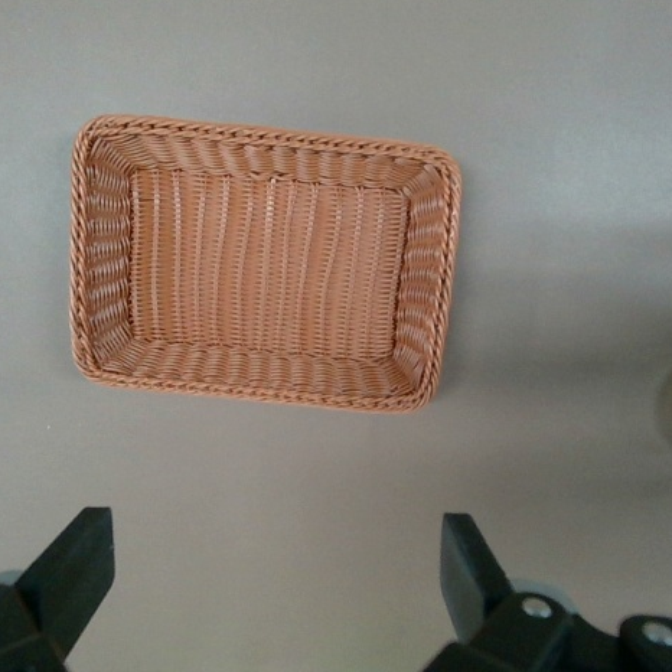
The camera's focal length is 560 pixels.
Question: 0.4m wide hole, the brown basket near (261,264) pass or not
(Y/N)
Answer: Y.

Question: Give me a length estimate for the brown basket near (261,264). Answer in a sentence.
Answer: Measured end to end, the brown basket near (261,264) is approximately 0.344m.

